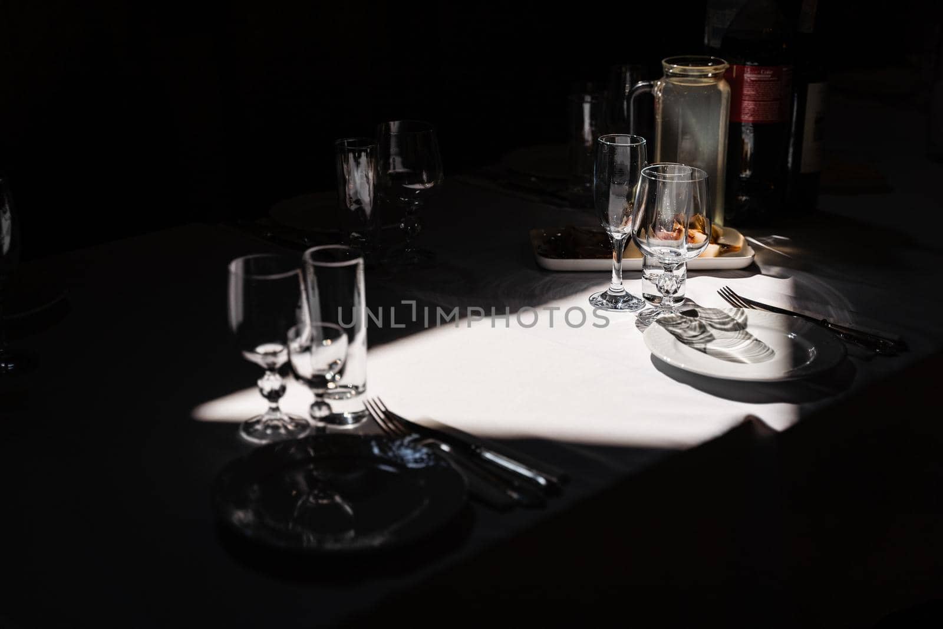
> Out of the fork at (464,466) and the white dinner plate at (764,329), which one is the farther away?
white dinner plate
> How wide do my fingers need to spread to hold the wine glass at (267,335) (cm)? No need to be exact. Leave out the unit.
6
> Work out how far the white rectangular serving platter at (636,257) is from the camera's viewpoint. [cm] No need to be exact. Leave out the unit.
171
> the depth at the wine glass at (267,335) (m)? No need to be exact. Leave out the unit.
1.22
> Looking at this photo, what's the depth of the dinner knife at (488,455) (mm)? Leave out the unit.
1223
